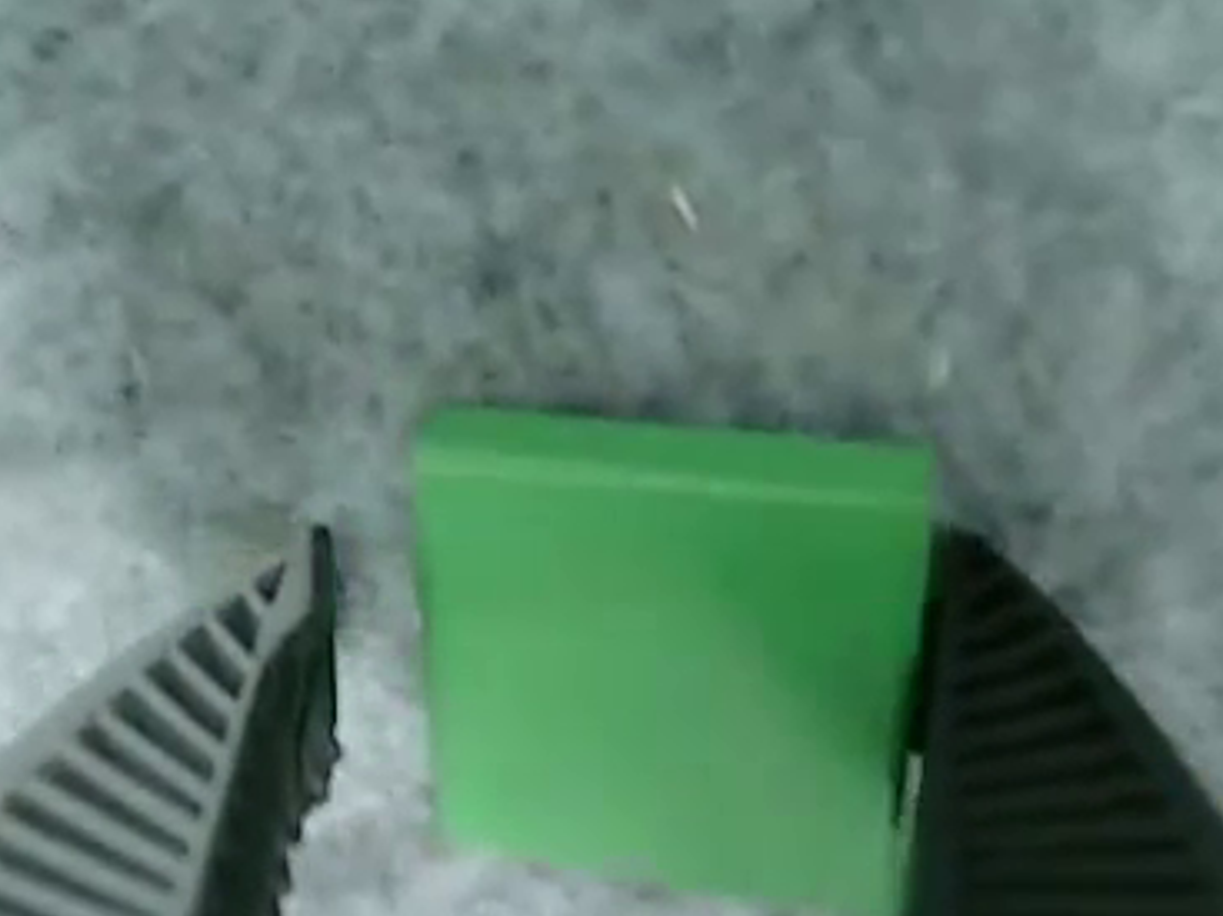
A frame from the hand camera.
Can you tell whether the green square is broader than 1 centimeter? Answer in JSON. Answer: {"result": true}
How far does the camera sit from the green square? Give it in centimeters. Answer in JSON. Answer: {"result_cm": 10.7}
